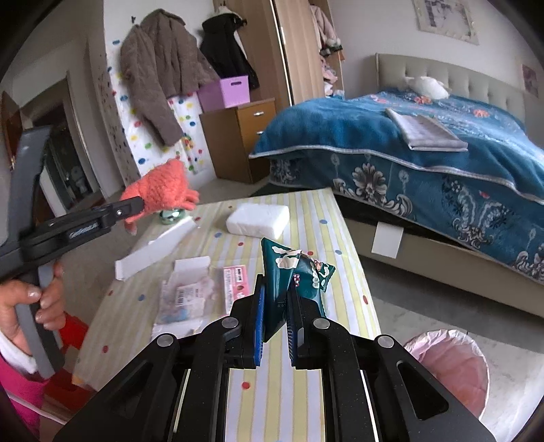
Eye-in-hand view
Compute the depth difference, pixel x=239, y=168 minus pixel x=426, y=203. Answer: 111 cm
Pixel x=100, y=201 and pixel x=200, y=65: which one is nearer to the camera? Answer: pixel x=200, y=65
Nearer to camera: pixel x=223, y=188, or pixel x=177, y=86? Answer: pixel x=177, y=86
